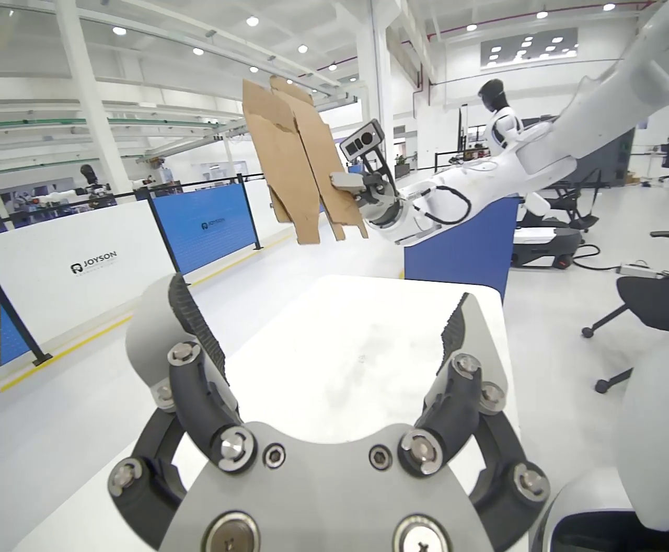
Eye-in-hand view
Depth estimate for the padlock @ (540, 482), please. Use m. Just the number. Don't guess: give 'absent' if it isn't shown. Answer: absent
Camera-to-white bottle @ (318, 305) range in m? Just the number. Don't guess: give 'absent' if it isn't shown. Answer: absent
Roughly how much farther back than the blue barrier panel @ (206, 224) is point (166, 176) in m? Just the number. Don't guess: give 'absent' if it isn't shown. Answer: 2.16
